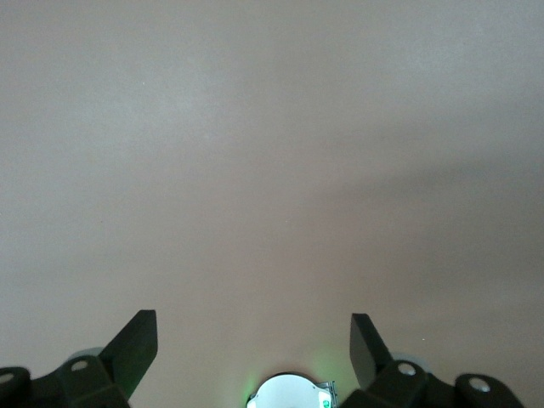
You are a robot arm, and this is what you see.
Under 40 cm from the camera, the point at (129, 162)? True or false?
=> False.
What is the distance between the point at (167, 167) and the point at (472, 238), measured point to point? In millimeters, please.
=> 589
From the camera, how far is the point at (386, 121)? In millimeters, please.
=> 572
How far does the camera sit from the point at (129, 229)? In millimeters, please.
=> 634
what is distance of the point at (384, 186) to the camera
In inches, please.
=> 23.7
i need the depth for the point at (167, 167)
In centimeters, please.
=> 60.1
